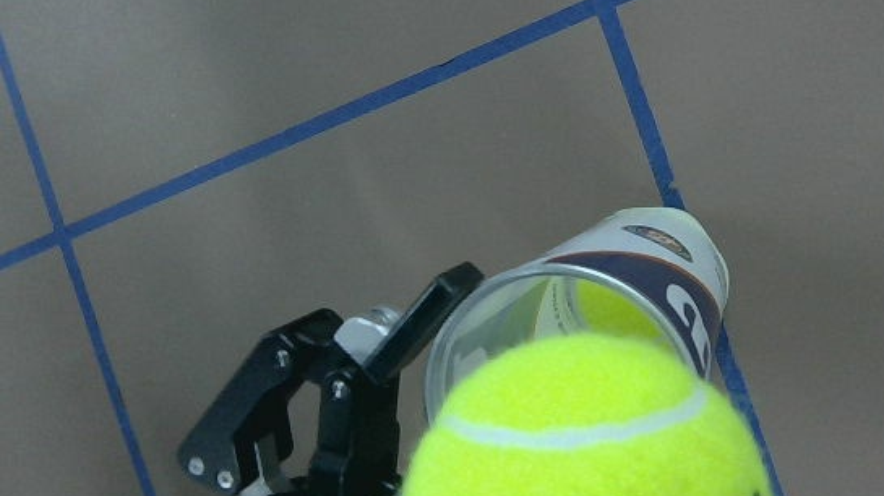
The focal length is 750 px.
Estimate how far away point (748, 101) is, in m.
0.378
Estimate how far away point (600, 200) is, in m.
0.405
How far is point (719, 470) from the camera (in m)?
0.110
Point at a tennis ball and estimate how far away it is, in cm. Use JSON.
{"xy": [581, 467], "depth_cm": 10.6}
